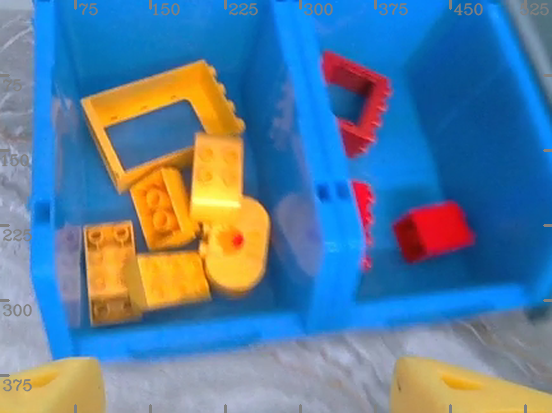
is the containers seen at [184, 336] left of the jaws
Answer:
yes
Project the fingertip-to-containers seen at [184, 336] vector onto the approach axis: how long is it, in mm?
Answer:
150
